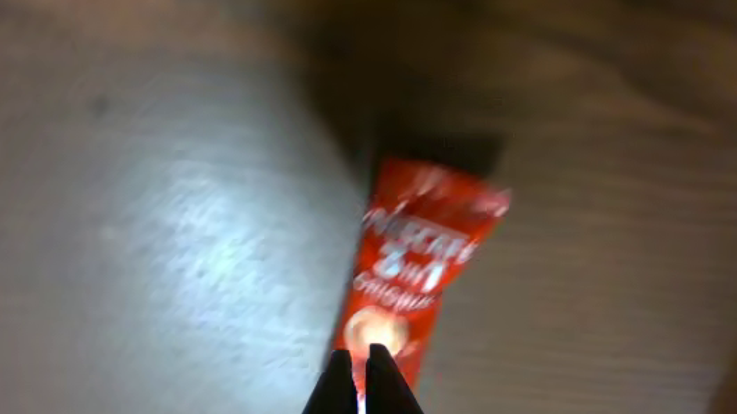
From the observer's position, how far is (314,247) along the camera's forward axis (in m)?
0.131

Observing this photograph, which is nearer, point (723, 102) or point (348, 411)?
point (348, 411)

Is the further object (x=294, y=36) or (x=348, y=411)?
(x=294, y=36)

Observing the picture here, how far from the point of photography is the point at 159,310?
0.134 metres

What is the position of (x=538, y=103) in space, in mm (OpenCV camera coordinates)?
(44, -27, 121)

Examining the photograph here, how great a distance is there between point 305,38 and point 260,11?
12 mm

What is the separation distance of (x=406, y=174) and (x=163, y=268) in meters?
0.076

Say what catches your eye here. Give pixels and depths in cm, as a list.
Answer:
- tabletop (117, 250): 12.6 cm

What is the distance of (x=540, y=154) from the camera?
126mm

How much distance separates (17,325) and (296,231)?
0.304ft

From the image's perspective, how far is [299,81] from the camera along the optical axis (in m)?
0.113

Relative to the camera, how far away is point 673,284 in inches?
5.74

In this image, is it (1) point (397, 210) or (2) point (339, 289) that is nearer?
(1) point (397, 210)

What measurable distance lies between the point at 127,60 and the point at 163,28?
0.012m

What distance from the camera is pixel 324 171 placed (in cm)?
12.3

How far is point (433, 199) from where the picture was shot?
0.112m

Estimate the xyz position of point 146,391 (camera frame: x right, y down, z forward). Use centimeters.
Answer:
(-7.4, 6.2, 14.5)

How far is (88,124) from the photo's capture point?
11.3 cm
